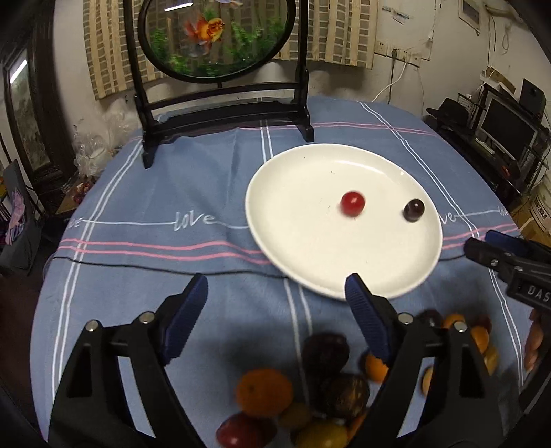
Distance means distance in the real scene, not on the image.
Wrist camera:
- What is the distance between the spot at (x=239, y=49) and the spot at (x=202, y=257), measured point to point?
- Close to 0.378 m.
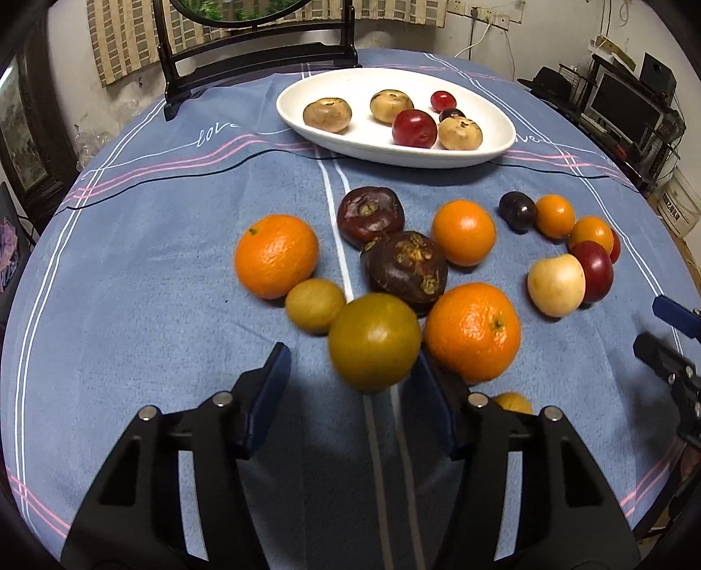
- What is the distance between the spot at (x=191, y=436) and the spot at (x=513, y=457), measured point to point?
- Close to 0.138 m.
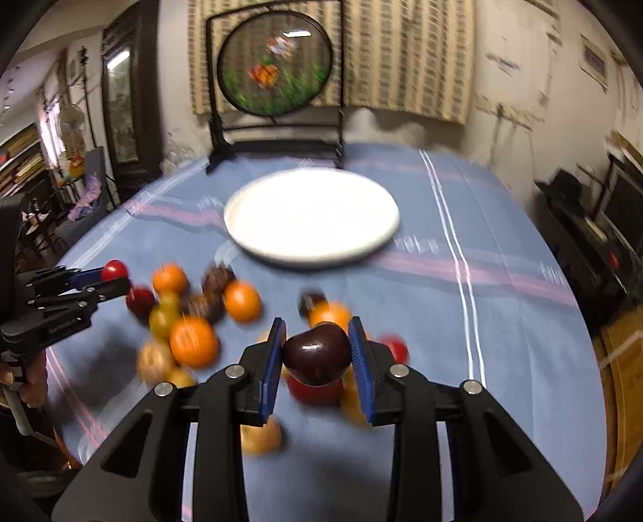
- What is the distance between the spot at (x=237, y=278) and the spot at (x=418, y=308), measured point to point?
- Close to 0.212 m.
